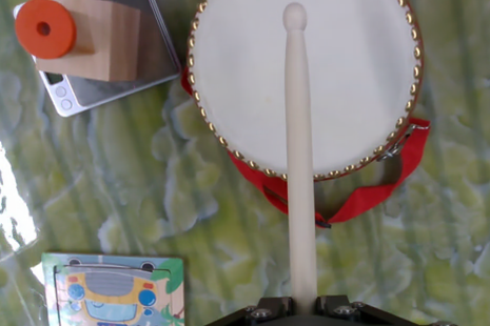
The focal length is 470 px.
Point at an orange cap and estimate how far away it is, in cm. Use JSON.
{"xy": [45, 29], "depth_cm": 33.8}
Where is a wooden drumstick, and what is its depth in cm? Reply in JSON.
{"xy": [304, 298], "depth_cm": 17.0}
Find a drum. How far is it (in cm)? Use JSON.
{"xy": [361, 33], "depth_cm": 32.7}
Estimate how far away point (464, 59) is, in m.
0.437
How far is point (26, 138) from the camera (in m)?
0.471
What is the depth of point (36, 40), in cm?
33.4
